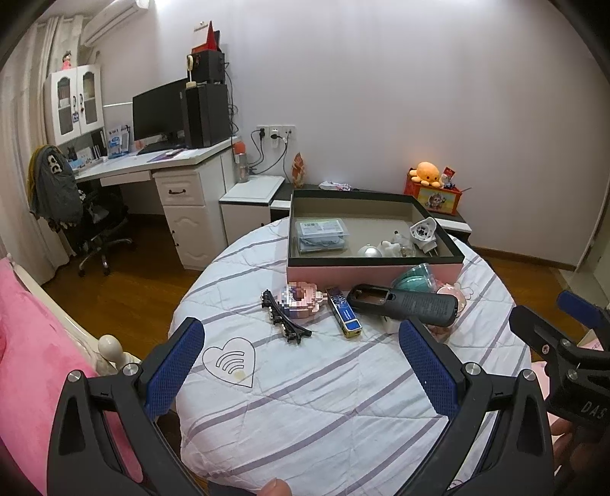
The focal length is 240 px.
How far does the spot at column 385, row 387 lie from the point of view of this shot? 21.4 cm
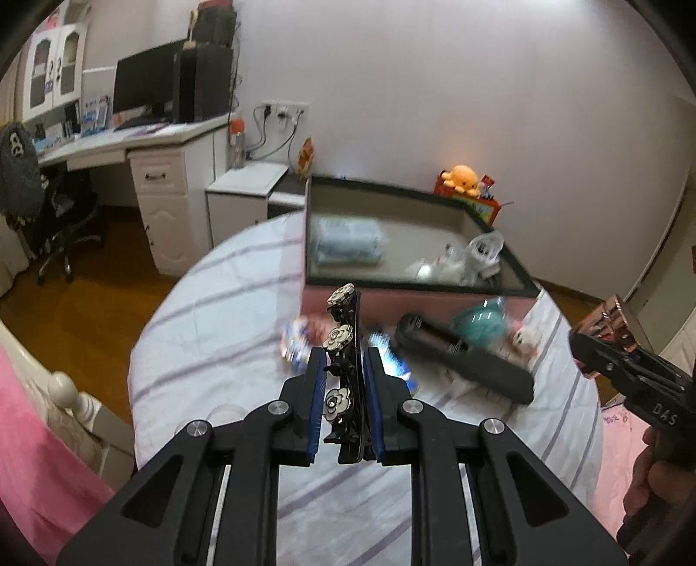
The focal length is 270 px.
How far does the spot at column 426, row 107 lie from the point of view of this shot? 107.3 cm
